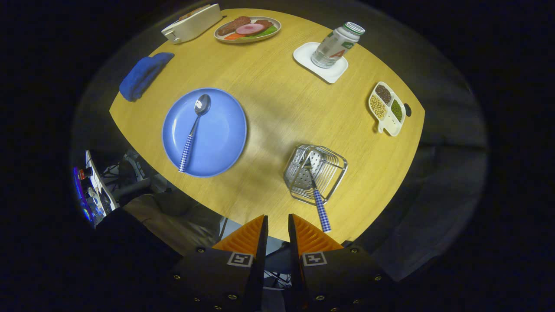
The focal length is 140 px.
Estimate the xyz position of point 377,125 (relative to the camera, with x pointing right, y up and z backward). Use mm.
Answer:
(275, 118, -327)

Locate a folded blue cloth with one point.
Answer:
(143,75)

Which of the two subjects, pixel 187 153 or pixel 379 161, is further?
pixel 379 161

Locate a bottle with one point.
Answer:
[337,46]

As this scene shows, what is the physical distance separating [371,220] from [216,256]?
511mm

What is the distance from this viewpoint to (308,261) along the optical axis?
0.06m

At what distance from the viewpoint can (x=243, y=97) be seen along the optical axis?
0.28 metres

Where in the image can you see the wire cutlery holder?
(331, 171)

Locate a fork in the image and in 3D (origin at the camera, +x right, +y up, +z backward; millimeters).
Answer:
[318, 195], at (63, -67, -232)

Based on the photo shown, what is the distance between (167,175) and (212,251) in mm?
327

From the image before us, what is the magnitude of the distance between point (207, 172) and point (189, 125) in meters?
0.13

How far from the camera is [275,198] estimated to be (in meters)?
0.32

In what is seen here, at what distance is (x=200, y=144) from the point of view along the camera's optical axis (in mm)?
276

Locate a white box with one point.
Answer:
(193,24)

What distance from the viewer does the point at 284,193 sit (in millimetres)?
325

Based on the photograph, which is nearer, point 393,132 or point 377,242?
point 393,132

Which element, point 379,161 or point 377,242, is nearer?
point 379,161

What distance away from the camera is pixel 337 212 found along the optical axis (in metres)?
0.35

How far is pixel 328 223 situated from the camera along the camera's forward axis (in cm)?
20.0

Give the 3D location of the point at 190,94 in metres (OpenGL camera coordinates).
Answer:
(-0.198, 0.169, -0.229)

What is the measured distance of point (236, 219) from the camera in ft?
1.05

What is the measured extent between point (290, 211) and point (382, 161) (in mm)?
312

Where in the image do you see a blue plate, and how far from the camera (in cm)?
[221,143], 28.2 cm
